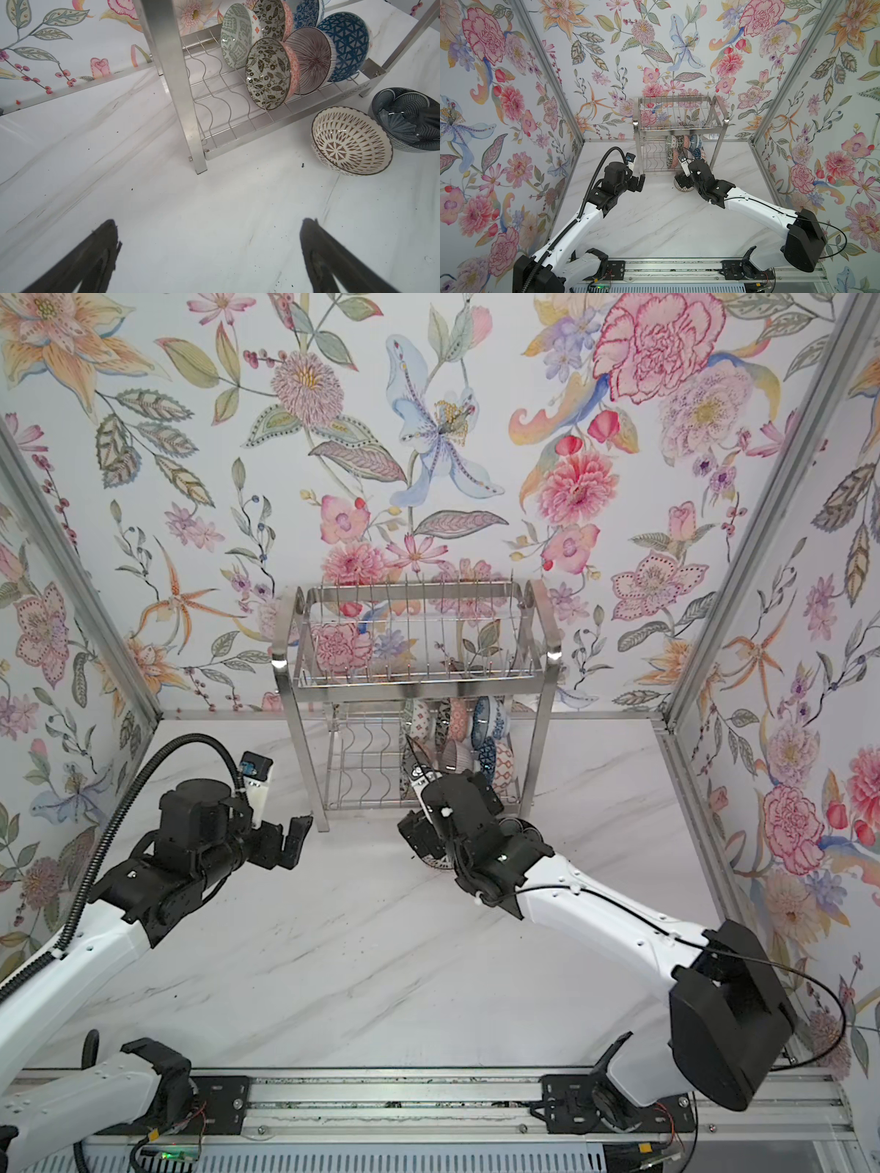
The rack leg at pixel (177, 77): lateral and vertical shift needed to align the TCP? 26 mm left and 49 mm up
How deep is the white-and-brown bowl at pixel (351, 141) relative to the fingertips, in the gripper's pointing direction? 218 mm
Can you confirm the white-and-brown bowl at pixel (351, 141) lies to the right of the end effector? Yes
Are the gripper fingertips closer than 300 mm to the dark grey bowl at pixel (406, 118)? No
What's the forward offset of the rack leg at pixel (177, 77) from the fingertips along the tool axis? 101 mm
